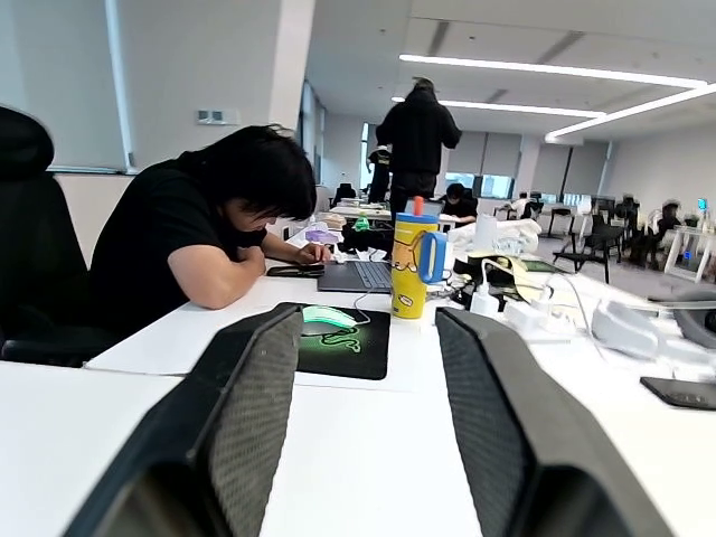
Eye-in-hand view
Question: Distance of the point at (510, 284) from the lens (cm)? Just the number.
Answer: 95.8

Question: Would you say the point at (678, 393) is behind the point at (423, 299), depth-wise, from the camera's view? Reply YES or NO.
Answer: NO

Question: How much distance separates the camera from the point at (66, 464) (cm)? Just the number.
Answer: 29.0

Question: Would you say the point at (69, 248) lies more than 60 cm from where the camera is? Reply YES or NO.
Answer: YES

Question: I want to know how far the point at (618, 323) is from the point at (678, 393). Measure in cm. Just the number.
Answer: 17.2

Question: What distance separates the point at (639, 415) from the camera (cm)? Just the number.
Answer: 42.5

